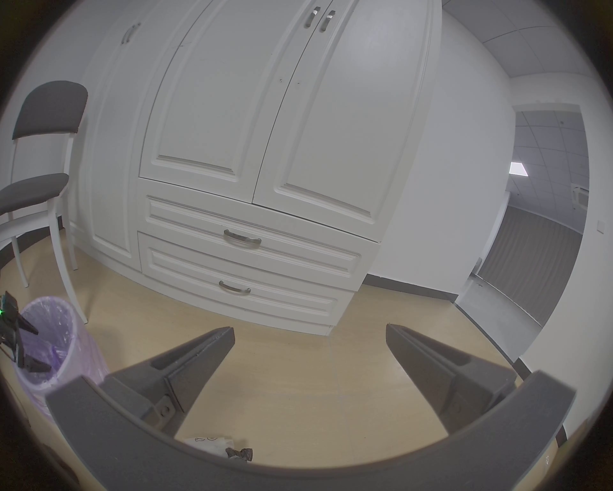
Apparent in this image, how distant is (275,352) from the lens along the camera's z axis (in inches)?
20.50

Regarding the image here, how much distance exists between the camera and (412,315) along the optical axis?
1.010 metres

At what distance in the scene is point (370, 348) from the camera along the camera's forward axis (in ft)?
2.143

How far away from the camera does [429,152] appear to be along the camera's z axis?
2.841ft

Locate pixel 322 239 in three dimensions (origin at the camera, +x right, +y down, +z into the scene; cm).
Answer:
(4.6, -1.9, 46.8)

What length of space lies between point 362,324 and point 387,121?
2.878 ft

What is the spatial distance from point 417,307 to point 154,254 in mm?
1663

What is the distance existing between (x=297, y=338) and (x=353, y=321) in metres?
0.344

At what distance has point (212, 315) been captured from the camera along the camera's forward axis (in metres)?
0.562

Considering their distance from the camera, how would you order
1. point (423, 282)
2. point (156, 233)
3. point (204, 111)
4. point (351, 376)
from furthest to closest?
point (423, 282) > point (351, 376) > point (156, 233) > point (204, 111)

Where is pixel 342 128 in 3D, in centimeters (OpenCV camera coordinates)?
(9.3, -30.1, 36.4)

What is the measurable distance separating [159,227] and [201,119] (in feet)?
1.138

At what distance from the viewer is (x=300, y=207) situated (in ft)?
1.437

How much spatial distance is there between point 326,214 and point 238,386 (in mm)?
555

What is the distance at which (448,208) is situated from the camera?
1.031 m

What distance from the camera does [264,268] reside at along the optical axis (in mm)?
492

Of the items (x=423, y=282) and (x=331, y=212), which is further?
(x=423, y=282)

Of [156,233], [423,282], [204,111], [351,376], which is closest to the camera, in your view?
[204,111]

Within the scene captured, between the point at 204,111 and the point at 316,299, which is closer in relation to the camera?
the point at 204,111

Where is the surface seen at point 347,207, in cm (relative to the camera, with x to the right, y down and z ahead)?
(11.5, -10.9, 44.7)

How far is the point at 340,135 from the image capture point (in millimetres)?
371

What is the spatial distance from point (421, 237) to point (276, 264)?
115.9 centimetres
